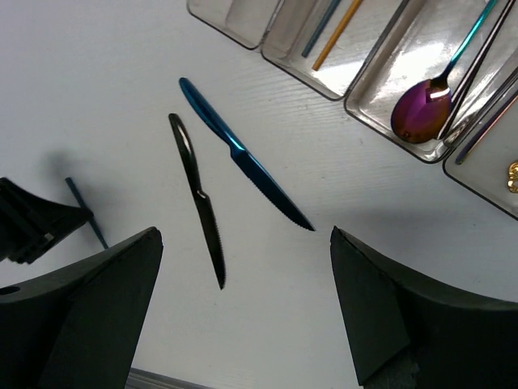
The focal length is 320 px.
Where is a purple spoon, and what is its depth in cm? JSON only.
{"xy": [417, 109], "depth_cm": 23.9}
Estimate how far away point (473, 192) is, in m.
0.255
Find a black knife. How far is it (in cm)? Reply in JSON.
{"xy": [198, 195], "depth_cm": 37.3}
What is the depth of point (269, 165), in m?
0.329
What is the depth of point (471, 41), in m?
0.234
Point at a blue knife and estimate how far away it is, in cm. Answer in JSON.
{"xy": [244, 158], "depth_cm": 33.8}
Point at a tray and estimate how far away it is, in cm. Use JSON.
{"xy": [267, 41], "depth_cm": 30.0}
